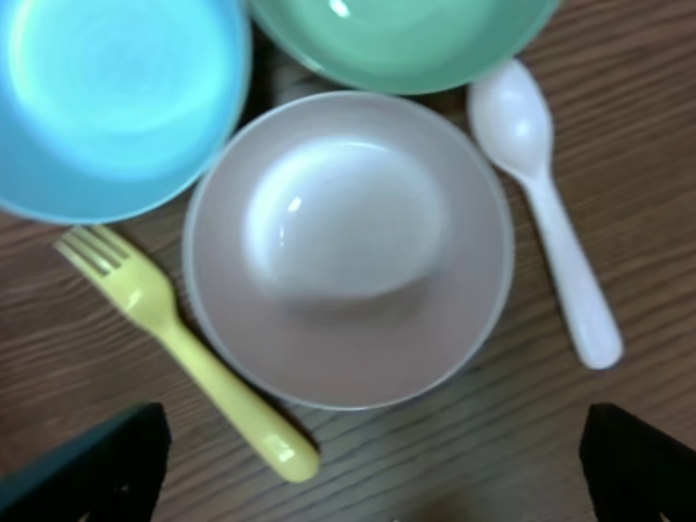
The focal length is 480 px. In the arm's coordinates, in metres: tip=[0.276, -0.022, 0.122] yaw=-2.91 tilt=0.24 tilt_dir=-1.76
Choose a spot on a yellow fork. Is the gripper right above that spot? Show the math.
Yellow fork: pixel (110, 261)
Spot straight below the gripper: (341, 272)
Gap right in the image ≈ -0.103 m
Gap up in the image ≈ 0.008 m
Image right, in the arm's axes = (cos(yaw), sin(yaw)) = (cos(-2.91), sin(-2.91)) = (-0.973, -0.230)
Image up, in the arm's axes = (-sin(yaw), cos(yaw)) = (0.230, -0.973)
Move = gap right * image right + gap up * image up = -0.103 * (-0.973, -0.230) + 0.008 * (0.230, -0.973) = (0.102, 0.016) m
Goal = tip + move = (0.276, -0.022) + (0.102, 0.016) = (0.378, -0.006) m
Distance to move = sqrt(0.102^2 + 0.016^2) = 0.103 m
Lined up (within 0.02 m)? 0.103 >= 0.02, so no
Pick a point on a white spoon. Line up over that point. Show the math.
White spoon: pixel (509, 113)
Spot straight below the gripper: (341, 272)
Gap right in the image ≈ 0.073 m
Gap up in the image ≈ 0.072 m
Image right, in the arm's axes = (cos(yaw), sin(yaw)) = (cos(-2.91), sin(-2.91)) = (-0.973, -0.230)
Image up, in the arm's axes = (-sin(yaw), cos(yaw)) = (0.230, -0.973)
Move = gap right * image right + gap up * image up = 0.073 * (-0.973, -0.230) + 0.072 * (0.230, -0.973) = (-0.054, -0.087) m
Goal = tip + move = (0.276, -0.022) + (-0.054, -0.087) = (0.222, -0.109) m
Distance to move = sqrt((-0.054)^2 + (-0.087)^2) = 0.102 m
Lined up already (within 0.02 m)? 0.102 >= 0.02, so no
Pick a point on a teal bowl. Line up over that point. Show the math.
Teal bowl: pixel (73, 91)
Spot straight below the gripper: (341, 272)
Gap right in the image ≈ -0.111 m
Gap up in the image ≈ 0.081 m
Image right, in the arm's axes = (cos(yaw), sin(yaw)) = (cos(-2.91), sin(-2.91)) = (-0.973, -0.230)
Image up, in the arm's axes = (-sin(yaw), cos(yaw)) = (0.230, -0.973)
Move = gap right * image right + gap up * image up = -0.111 * (-0.973, -0.230) + 0.081 * (0.230, -0.973) = (0.127, -0.053) m
Goal = tip + move = (0.276, -0.022) + (0.127, -0.053) = (0.403, -0.075) m
Distance to move = sqrt(0.127^2 + (-0.053)^2) = 0.138 m
Lined up already (within 0.02 m)? 0.138 >= 0.02, so no
